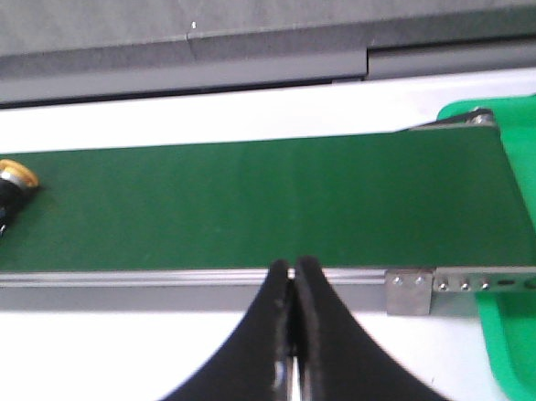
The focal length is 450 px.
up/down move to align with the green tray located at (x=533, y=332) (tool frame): 17 cm down
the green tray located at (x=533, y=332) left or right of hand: Right
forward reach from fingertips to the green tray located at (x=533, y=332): 18 cm
